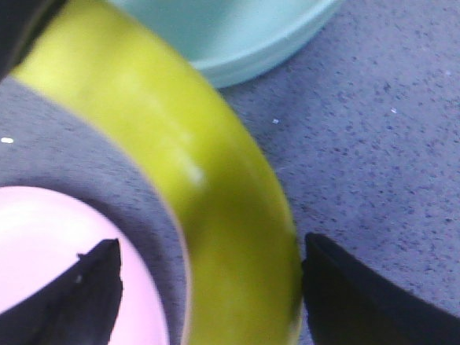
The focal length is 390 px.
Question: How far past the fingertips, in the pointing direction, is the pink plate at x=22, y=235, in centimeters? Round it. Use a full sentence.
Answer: The forward distance from the fingertips along the approach axis to the pink plate at x=22, y=235 is 13 centimetres.

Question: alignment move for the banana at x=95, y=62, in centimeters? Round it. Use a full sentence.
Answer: To line the gripper up with the banana at x=95, y=62, it should move 3 centimetres left and 6 centimetres up.

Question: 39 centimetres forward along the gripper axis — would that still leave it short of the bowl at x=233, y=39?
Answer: no

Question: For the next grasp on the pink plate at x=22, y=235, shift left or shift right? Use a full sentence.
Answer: To grasp the pink plate at x=22, y=235, the jaws have to slide left.

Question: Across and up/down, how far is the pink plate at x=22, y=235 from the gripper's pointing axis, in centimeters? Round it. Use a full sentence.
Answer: It's 12 centimetres left and 6 centimetres down in the gripper's frame.

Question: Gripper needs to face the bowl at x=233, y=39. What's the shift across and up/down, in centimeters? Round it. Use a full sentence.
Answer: Before approaching the bowl at x=233, y=39, the arm must first move 2 centimetres right and 6 centimetres up.

